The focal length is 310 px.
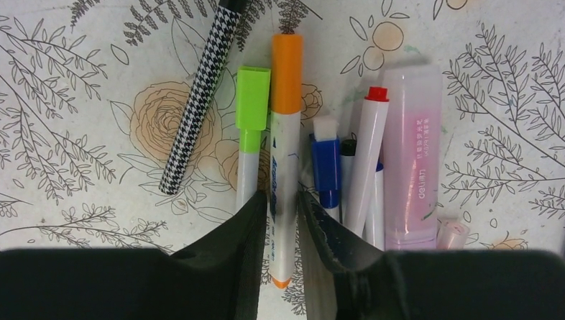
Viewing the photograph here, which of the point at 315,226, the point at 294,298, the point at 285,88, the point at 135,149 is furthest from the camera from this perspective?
the point at 294,298

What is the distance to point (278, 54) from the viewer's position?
0.12 meters

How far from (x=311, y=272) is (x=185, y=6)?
0.11m

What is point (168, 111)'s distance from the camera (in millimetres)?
136

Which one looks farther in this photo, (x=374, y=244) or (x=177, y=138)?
(x=374, y=244)

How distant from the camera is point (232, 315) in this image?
0.07 metres

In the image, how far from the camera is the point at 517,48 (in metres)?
0.13

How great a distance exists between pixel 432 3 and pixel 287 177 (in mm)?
92

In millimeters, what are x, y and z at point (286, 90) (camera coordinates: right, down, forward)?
(2, -27, 123)

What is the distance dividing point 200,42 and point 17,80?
81 millimetres

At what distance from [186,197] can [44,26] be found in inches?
3.58

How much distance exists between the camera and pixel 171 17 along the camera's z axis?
12.3 centimetres

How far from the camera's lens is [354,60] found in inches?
5.09

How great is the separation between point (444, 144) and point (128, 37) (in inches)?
5.71

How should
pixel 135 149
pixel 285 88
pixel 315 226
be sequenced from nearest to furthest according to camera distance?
pixel 315 226, pixel 285 88, pixel 135 149

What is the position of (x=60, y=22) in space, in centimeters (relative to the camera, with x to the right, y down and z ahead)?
(-8.8, -5.5, 12.3)

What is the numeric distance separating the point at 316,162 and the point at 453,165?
0.07 meters

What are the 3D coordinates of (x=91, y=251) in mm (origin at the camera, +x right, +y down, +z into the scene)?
(-21, 10, 34)

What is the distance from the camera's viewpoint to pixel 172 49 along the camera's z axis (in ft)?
0.42

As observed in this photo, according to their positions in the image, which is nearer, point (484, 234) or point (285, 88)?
point (285, 88)

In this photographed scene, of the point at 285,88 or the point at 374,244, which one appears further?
the point at 374,244

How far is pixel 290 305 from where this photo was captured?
0.588ft

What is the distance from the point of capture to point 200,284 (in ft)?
0.15
